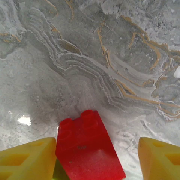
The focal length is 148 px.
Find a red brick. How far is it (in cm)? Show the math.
Pixel: (86, 146)
Edges: (60, 163), (111, 141)
Size in the image = √((111 − 60)² + (163 − 141)²) = 56 px
Real size ≈ 3.1 cm
Depth = focal length × real size / size in the image = 148 × 3.1 / 56 = 8.2 cm
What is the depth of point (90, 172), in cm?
8.7
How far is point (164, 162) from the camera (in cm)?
6.1
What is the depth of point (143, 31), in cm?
10.3
